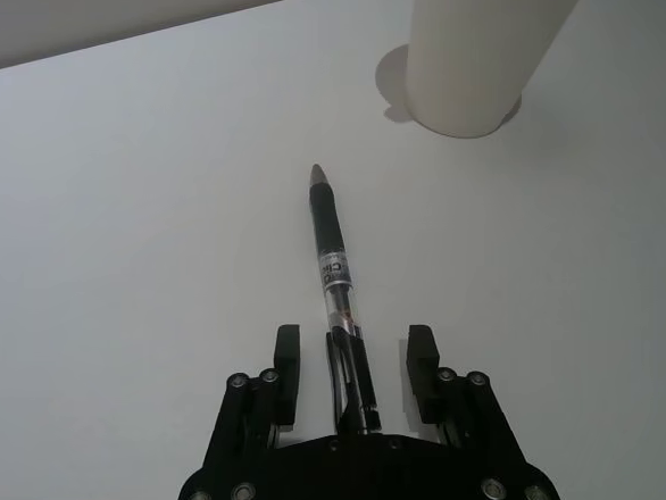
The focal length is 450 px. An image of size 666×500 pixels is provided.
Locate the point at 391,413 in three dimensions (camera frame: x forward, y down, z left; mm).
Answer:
(168, 62, -22)

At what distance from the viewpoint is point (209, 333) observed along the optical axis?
7.14 inches

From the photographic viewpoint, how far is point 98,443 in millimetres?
156

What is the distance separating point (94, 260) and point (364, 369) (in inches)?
5.00

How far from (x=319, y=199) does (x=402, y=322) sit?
0.069 m

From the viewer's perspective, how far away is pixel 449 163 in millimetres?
244

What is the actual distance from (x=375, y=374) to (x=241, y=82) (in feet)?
0.640

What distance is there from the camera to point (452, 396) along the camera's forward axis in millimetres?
143

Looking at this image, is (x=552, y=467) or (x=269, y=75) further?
(x=269, y=75)

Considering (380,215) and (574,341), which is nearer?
(574,341)

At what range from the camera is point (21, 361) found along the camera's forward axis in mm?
171

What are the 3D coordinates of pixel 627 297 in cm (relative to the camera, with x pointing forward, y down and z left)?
(20.2, 2.2, -13.6)

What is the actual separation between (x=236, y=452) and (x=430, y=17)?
0.199 meters

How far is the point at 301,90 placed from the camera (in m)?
0.273

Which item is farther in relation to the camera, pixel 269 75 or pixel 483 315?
pixel 269 75

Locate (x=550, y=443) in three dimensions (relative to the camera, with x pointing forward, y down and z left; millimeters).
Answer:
(164, 72, -81)

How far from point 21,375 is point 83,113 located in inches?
5.96

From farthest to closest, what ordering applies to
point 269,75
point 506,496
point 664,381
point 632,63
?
1. point 632,63
2. point 269,75
3. point 664,381
4. point 506,496

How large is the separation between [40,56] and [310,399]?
277 mm

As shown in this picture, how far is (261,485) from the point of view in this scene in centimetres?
9.9

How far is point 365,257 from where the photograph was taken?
206 mm

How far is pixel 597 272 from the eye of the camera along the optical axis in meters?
0.209

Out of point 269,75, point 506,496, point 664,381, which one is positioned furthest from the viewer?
point 269,75
